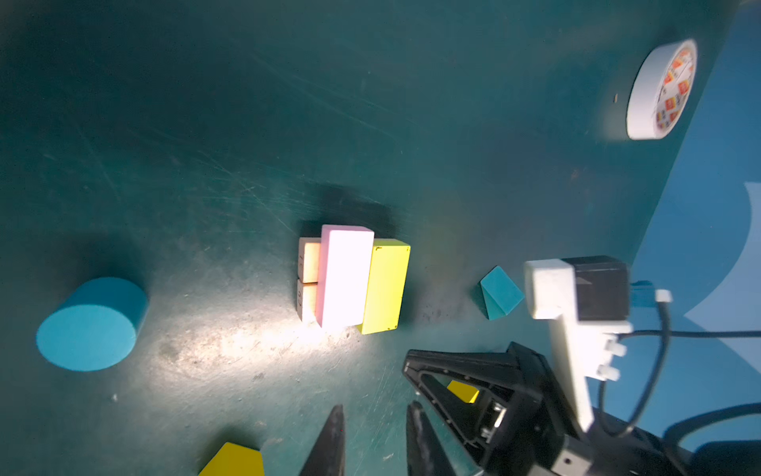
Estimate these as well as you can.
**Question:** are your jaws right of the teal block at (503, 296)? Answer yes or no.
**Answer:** No

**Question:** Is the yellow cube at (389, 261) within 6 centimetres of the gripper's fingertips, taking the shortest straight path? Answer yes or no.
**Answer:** No

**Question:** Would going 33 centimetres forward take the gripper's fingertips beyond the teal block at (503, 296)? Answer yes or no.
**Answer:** Yes

